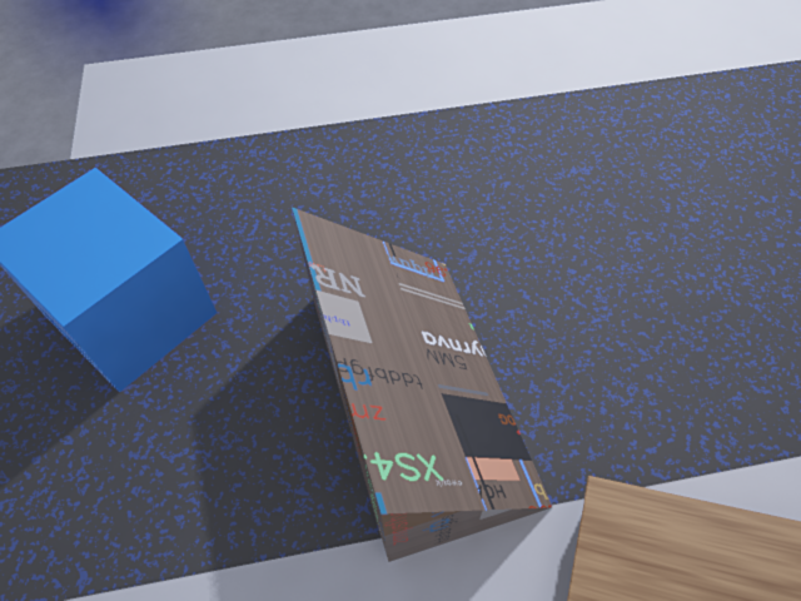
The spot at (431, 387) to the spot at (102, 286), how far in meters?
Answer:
0.139
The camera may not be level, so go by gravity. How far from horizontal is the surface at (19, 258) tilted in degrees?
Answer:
0
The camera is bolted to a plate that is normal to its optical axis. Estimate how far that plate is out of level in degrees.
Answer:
34
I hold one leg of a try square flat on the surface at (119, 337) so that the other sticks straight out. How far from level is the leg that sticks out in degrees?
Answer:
0
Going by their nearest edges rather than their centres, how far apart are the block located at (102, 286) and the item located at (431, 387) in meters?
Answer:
0.048
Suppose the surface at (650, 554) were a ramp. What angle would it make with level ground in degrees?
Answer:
13
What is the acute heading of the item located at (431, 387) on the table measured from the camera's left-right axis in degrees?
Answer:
73
